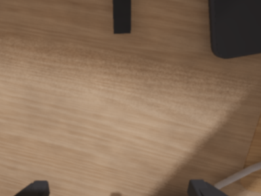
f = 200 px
wrist camera vertical offset from the gripper's centerline to the plug near (x=122, y=5)
No need to be exact. Use a full sentence.
Answer:
The up/down move of the end effector in its own frame that lines it up with the plug near (x=122, y=5) is 9 cm up.
By how much should the gripper move forward to bring its tips level with the plug near (x=122, y=5)? No need to be exact. Use a full sentence.
Answer:
Along the gripper's pointing direction, the plug near (x=122, y=5) lies ahead of the fingertips by 8 cm.
